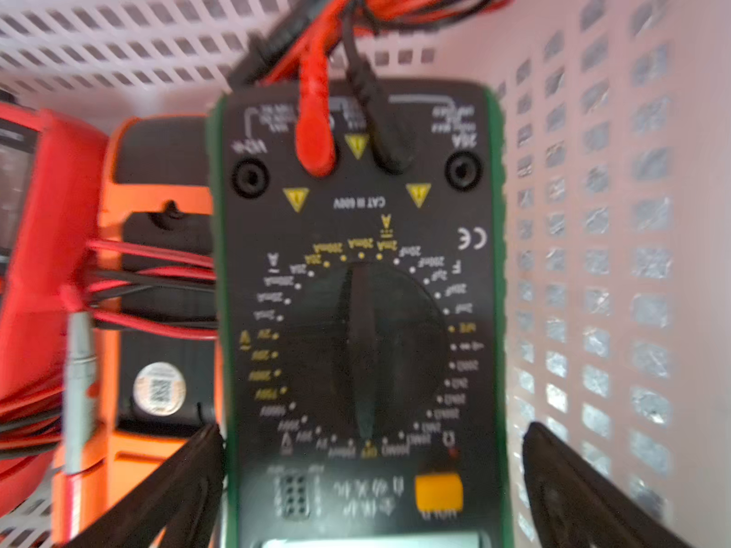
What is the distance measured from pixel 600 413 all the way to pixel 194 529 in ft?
0.370

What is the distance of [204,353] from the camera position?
4.64 inches

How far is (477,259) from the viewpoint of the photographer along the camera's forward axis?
8.1cm

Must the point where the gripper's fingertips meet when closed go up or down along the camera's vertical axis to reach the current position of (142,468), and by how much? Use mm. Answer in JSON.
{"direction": "down", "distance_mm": 21}

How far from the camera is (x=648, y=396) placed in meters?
0.069

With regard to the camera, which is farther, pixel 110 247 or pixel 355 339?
pixel 110 247

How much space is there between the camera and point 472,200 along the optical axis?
0.263 ft

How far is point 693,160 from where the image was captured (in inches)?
2.33

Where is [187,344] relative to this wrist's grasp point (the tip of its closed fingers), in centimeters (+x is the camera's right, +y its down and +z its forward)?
(-7.0, -2.4, 2.3)

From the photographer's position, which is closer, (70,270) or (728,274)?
(728,274)

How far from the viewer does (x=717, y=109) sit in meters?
0.055

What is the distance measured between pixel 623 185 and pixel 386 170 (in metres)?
0.057

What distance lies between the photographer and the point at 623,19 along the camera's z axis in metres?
0.070

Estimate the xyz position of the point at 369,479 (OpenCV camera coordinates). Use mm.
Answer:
(1, 53, 86)

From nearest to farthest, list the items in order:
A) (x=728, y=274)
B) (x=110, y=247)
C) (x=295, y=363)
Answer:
1. (x=728, y=274)
2. (x=295, y=363)
3. (x=110, y=247)

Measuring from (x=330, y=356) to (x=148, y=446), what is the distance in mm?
93

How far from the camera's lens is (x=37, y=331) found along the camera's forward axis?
12.9 centimetres

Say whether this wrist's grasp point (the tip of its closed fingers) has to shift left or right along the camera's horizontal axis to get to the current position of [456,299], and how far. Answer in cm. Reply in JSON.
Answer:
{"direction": "right", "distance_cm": 2.3}

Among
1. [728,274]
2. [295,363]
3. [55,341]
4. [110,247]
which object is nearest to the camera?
[728,274]

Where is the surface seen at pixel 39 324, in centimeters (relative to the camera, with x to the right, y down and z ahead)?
(-13.5, 2.0, 12.9)

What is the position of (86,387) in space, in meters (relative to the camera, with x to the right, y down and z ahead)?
(-0.104, 0.039, 0.116)

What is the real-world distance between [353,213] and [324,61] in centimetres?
3.4

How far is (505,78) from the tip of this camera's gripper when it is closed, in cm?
12.6

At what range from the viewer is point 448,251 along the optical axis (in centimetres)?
8.1

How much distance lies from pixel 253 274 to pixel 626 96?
100 mm

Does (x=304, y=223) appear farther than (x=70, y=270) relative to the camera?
No

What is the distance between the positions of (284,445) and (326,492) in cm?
1.7
